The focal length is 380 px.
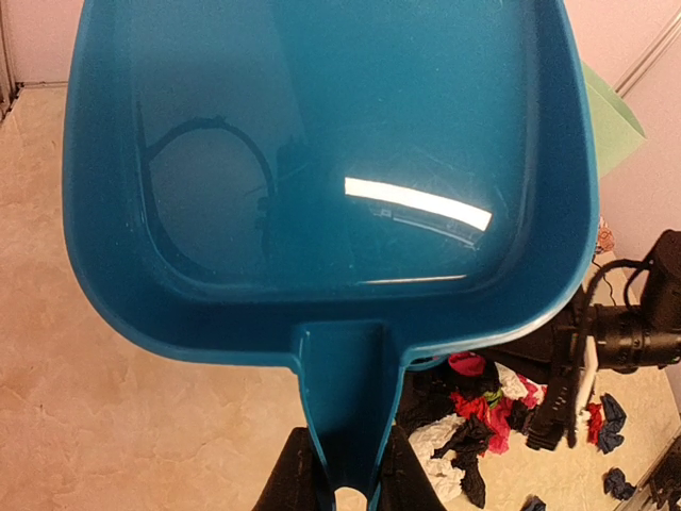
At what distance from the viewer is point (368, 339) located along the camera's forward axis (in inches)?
2.84

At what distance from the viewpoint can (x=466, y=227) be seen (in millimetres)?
88

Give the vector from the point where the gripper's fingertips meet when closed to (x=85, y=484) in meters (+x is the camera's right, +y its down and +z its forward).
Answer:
(-0.194, 0.122, 0.106)

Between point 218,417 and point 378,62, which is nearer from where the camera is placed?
point 378,62

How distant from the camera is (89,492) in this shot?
199 millimetres

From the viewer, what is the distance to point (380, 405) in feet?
0.24

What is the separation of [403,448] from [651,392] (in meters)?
0.75

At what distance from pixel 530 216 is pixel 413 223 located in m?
0.03

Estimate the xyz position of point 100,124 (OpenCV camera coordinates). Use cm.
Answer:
(-5.4, -3.0, 6.9)

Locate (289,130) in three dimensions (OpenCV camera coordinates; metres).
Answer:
(-0.012, -0.029, 0.084)

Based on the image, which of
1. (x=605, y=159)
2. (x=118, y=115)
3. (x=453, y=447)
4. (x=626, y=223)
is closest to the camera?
(x=118, y=115)

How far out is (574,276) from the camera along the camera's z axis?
0.07m

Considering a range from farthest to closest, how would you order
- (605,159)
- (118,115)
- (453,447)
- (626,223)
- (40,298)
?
(626,223) → (605,159) → (453,447) → (40,298) → (118,115)

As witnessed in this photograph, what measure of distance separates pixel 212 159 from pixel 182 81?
0.071ft

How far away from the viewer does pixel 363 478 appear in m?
0.07

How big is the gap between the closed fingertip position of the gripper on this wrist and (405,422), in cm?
24.7

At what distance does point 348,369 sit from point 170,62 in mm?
83

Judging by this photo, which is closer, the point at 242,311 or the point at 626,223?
the point at 242,311

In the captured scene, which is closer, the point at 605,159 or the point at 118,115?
the point at 118,115

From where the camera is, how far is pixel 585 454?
0.38m

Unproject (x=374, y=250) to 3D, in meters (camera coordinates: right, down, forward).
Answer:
(0.008, -0.001, 0.088)

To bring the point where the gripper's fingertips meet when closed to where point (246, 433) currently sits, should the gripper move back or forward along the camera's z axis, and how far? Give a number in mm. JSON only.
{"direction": "forward", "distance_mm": 180}

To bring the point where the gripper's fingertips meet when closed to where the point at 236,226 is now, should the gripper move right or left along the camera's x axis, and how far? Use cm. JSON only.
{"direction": "left", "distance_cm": 2.6}

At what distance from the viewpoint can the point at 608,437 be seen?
0.39 meters

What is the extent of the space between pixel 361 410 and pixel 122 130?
0.276 feet

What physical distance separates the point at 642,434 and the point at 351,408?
0.68 metres

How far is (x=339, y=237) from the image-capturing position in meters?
0.09
